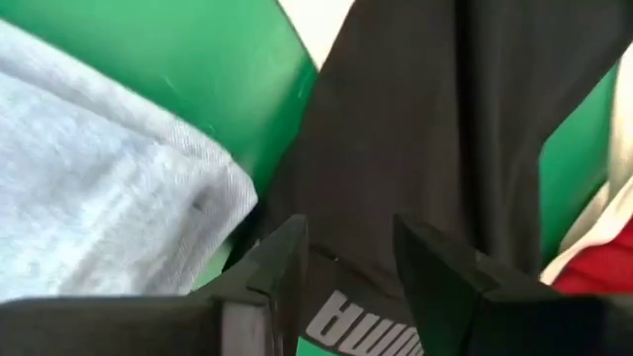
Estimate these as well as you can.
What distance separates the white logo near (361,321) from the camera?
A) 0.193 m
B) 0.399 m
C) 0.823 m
A
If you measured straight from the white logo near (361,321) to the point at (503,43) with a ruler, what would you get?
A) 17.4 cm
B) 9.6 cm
A
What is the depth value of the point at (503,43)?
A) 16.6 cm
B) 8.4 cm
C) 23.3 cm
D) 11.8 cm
A
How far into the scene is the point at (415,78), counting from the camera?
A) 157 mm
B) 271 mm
A
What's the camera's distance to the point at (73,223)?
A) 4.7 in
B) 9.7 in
A
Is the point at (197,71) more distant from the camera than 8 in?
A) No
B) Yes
A
